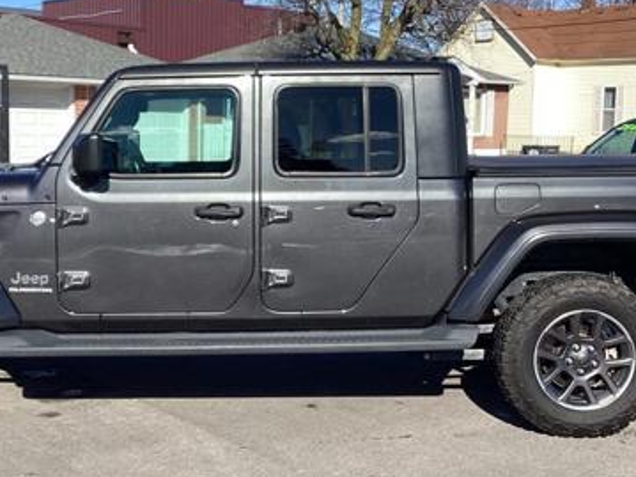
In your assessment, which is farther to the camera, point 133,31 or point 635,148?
point 133,31

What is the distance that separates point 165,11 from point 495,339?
115 feet

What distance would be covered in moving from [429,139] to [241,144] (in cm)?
101

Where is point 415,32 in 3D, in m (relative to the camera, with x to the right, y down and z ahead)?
(2.66, -5.63, 26.77)

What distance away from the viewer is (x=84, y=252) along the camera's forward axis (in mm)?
5110

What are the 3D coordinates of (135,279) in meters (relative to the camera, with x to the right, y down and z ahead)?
(-0.96, 0.21, 5.14)

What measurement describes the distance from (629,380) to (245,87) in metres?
2.56

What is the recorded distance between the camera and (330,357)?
6.95m

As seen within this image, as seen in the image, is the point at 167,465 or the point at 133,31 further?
the point at 133,31

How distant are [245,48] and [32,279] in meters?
27.5

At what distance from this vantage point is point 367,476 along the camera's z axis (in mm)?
4709

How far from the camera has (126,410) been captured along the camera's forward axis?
566 centimetres

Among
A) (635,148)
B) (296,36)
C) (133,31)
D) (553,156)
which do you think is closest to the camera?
(553,156)

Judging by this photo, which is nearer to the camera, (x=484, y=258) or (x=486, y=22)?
(x=484, y=258)

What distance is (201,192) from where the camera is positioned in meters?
5.13

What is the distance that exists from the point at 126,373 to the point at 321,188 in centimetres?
214

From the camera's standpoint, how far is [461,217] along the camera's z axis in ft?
17.1

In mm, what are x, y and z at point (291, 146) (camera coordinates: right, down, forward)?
(-143, -494, 5230)

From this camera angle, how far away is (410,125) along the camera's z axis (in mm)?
5274

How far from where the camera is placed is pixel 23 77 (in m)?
23.2

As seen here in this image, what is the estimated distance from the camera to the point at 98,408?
5.69 meters

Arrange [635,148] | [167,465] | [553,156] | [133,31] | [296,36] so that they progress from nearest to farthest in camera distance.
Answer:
[167,465] < [553,156] < [635,148] < [296,36] < [133,31]

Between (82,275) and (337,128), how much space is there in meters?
1.57
